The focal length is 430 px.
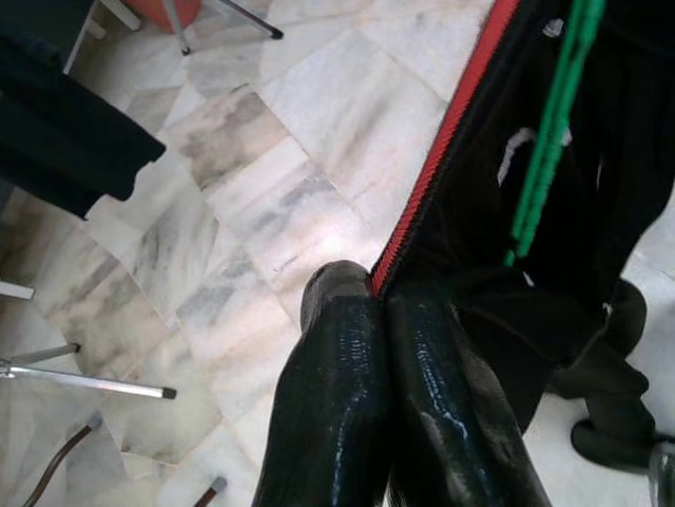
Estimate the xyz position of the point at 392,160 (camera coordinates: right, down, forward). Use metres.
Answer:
(0.118, -0.208, 0.971)

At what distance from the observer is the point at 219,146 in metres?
1.239

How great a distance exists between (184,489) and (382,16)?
125.7 centimetres

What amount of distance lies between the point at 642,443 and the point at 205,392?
2.833ft

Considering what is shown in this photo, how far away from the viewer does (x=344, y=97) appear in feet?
3.561

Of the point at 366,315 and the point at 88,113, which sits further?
the point at 88,113

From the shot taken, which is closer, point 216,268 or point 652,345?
point 652,345

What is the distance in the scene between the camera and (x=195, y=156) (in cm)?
127.4

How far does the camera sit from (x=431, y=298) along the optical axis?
0.073m

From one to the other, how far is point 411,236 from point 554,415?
75.2 centimetres

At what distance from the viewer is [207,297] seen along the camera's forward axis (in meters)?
1.100

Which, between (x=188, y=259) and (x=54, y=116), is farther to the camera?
(x=188, y=259)

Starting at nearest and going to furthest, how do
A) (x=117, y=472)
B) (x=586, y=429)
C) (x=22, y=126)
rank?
(x=586, y=429) < (x=22, y=126) < (x=117, y=472)

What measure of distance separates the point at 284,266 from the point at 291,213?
0.439 feet

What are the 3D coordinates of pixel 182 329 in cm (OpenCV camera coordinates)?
(-41.2, 20.2, 110.7)

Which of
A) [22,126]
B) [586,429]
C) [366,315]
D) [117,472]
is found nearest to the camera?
[366,315]

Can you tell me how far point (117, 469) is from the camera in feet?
3.495

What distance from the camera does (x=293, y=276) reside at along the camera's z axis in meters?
1.000

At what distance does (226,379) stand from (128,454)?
346mm

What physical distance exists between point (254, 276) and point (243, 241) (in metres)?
0.106

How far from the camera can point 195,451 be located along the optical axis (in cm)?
97.7

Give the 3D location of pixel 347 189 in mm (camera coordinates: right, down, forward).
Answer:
(15, -144, 1000)

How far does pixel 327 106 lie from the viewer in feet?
3.614
